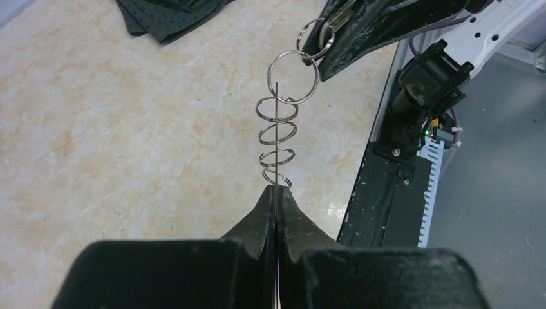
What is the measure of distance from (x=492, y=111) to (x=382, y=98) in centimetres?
22.1

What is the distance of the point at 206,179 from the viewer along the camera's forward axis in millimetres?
436

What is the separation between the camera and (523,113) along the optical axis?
54.1 centimetres

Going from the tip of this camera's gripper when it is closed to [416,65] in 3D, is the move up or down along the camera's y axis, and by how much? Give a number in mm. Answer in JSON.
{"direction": "up", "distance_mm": 146}

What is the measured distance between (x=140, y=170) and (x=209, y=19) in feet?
1.116

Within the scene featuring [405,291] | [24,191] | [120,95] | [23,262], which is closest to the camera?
[405,291]

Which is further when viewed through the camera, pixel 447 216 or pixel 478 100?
pixel 478 100

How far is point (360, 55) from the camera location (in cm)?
13.5

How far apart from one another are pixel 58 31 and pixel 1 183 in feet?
0.991

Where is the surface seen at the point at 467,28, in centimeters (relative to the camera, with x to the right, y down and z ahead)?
(24.8, -16.5, 35.8)

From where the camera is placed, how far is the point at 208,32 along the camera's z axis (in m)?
0.556

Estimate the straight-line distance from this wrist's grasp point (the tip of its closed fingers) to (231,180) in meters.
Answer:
0.300

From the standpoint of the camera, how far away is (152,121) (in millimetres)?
467

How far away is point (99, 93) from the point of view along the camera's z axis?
0.480 meters

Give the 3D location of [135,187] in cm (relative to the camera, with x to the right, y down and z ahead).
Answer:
(-21.6, 5.0, 42.1)

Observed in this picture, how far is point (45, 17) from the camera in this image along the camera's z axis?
0.535m

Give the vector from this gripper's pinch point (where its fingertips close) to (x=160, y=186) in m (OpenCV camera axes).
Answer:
(-0.179, 0.029, 0.277)

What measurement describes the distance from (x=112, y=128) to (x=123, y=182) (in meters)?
0.099

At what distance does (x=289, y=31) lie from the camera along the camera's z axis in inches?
22.67

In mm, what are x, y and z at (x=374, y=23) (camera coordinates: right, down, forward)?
(41, -56, 118)

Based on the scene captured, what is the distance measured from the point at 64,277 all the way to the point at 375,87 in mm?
583

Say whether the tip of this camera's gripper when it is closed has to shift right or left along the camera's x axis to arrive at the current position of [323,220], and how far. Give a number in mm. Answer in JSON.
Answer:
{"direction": "right", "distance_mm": 71}

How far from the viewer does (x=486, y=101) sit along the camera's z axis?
546 mm

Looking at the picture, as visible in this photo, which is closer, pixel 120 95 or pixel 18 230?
pixel 18 230

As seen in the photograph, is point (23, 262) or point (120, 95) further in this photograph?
point (120, 95)

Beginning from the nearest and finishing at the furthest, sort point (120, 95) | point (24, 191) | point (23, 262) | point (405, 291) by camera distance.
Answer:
point (405, 291), point (23, 262), point (24, 191), point (120, 95)

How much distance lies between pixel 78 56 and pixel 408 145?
61.5 cm
